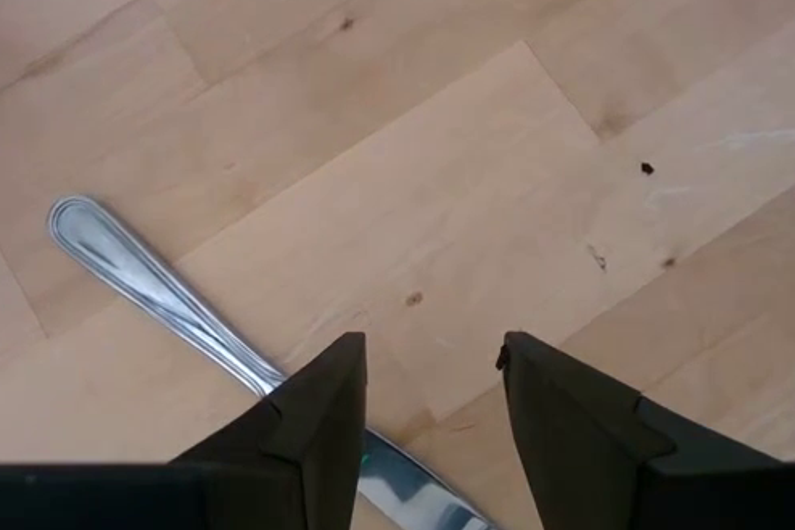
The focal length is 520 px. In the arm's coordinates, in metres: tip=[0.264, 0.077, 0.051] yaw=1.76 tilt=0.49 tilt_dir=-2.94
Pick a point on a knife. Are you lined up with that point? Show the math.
Knife: pixel (407, 492)
Where the gripper would land: (421, 355)
Offset right in the picture ≈ -0.004 m
Offset up in the picture ≈ -0.043 m
Picture right, in the arm's axes = (cos(yaw), sin(yaw)) = (cos(1.76), sin(1.76)) = (-0.188, 0.982)
Picture up, in the arm's axes = (-sin(yaw), cos(yaw)) = (-0.982, -0.188)
Move = offset right × picture right + offset up × picture up = -0.004 × (-0.188, 0.982) + (-0.043) × (-0.982, -0.188) = (0.043, 0.004) m
New position = tip + move = (0.264, 0.077) + (0.043, 0.004) = (0.307, 0.081) m
Distance to move = √(0.043² + 0.004²) = 0.043 m
Lined up (within 0.02 m)? 0.043 ≥ 0.02, so no
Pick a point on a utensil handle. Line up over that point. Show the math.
Utensil handle: pixel (89, 232)
Where the gripper would land: (421, 355)
Offset right in the picture ≈ -0.114 m
Offset up in the picture ≈ 0.042 m
Picture right, in the arm's axes = (cos(yaw), sin(yaw)) = (cos(1.76), sin(1.76)) = (-0.188, 0.982)
Picture up, in the arm's axes = (-sin(yaw), cos(yaw)) = (-0.982, -0.188)
Move = offset right × picture right + offset up × picture up = -0.114 × (-0.188, 0.982) + 0.042 × (-0.982, -0.188) = (-0.020, -0.120) m
New position = tip + move = (0.264, 0.077) + (-0.020, -0.120) = (0.244, -0.043) m
Distance to move = √((-0.020)² + (-0.120)²) = 0.122 m
Lined up to begin with (within 0.02 m)? 0.122 ≥ 0.02, so no
